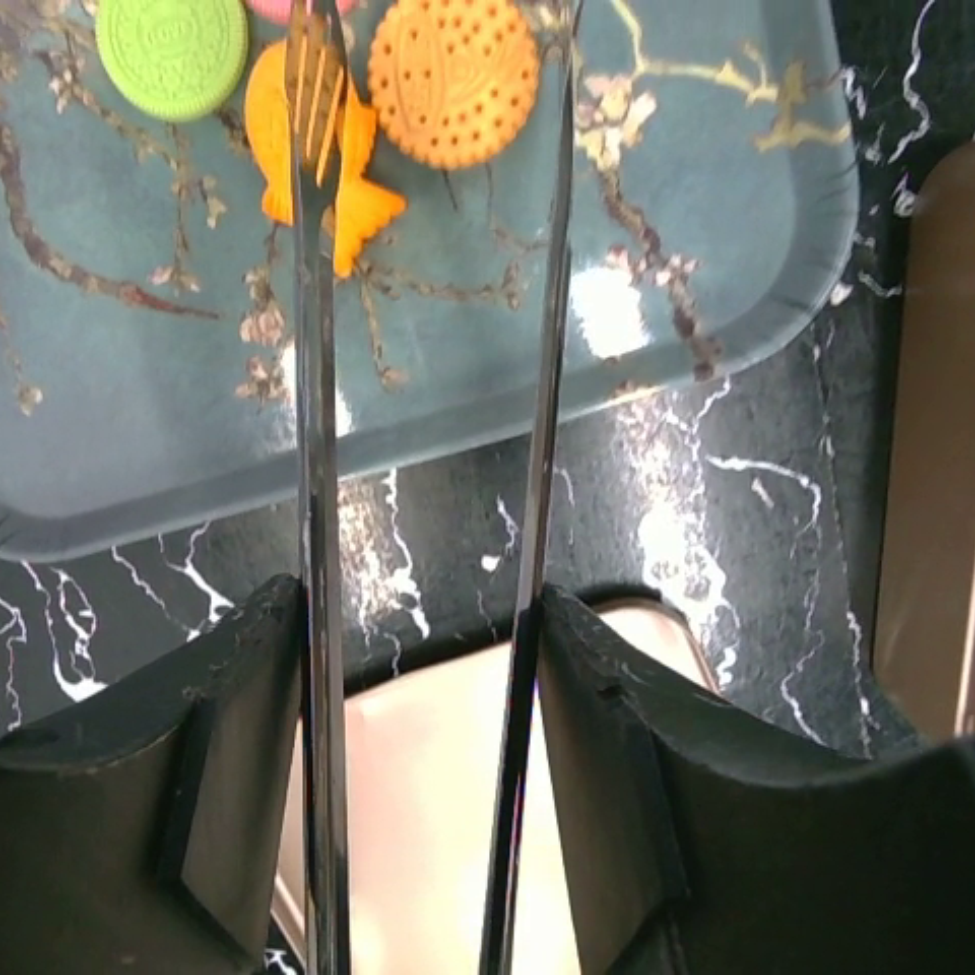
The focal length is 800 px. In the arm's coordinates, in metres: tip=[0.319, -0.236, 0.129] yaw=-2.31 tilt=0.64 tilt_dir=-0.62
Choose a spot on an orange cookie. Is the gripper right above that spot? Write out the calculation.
Orange cookie: pixel (453, 61)
Going straight down, the gripper lands at: (458, 473)
Offset right in the image ≈ -0.003 m
Offset up in the image ≈ 0.119 m
Image right, in the arm's axes = (cos(yaw), sin(yaw)) = (cos(-2.31), sin(-2.31)) = (-0.674, -0.739)
Image up, in the arm's axes = (-sin(yaw), cos(yaw)) = (0.739, -0.674)
Move = offset right × image right + offset up × image up = -0.003 × (-0.674, -0.739) + 0.119 × (0.739, -0.674) = (0.090, -0.078) m
Target = tip + move = (0.319, -0.236) + (0.090, -0.078) = (0.409, -0.314) m
Distance to move = √(0.090² + (-0.078)²) = 0.119 m
Lined up (within 0.02 m)? 0.119 ≥ 0.02, so no
